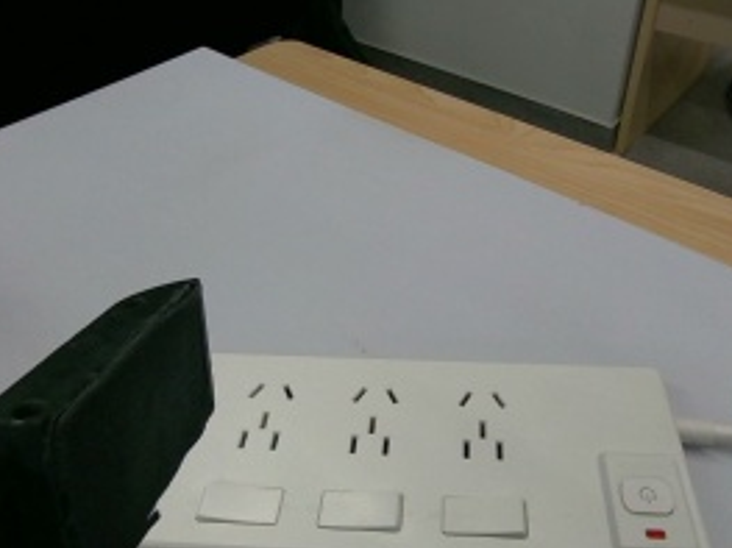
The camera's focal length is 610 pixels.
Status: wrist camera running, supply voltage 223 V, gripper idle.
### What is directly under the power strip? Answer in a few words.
A pale grey-white surface

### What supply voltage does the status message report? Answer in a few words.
223 V

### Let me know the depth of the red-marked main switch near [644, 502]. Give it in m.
0.205 m.

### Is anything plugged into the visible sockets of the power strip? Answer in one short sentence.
No, the visible sockets are empty.

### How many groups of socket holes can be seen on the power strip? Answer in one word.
Three

